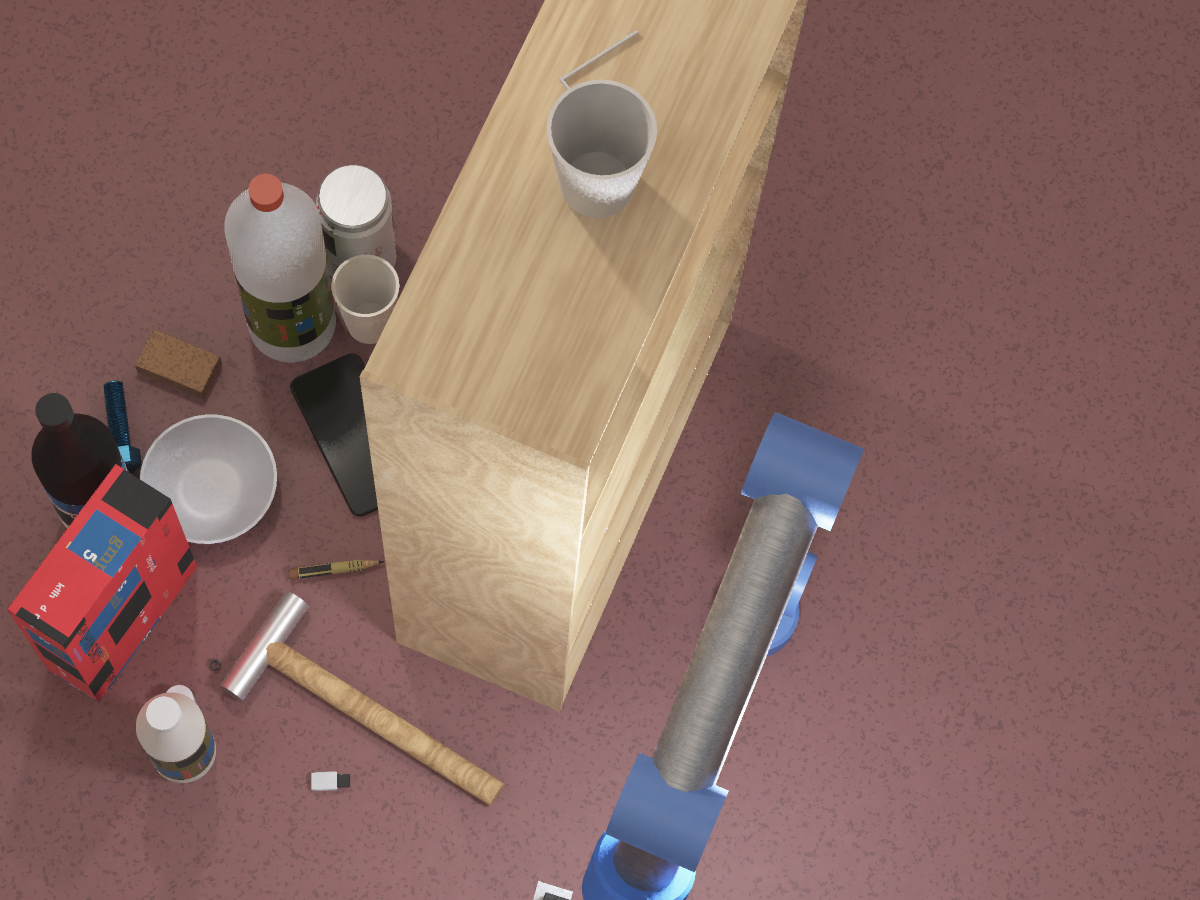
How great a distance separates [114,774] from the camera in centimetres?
235.9

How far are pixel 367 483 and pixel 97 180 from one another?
43.1 cm

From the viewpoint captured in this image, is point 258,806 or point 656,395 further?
point 258,806

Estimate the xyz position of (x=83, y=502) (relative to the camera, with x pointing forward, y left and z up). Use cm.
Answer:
(228.2, 46.8, -4.8)

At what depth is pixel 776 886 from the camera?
235.0 centimetres

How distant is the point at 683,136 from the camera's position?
180.4cm

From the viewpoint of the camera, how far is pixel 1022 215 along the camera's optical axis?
258.7 centimetres

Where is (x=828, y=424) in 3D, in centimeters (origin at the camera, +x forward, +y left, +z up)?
(250.3, -22.7, 2.5)

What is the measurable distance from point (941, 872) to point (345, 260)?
0.82m

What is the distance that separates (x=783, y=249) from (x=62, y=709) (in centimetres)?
84.8

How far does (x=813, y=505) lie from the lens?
172.5 cm

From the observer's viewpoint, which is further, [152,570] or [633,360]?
[152,570]

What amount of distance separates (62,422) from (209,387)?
0.34 meters

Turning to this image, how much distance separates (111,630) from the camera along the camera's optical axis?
2.29m

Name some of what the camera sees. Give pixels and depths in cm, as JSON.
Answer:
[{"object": "hex key", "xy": [595, 59], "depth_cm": 181.9}, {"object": "hammer", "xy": [347, 699], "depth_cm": 236.6}]

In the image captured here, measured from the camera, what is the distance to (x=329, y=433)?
2.47 metres

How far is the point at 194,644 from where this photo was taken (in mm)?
2403
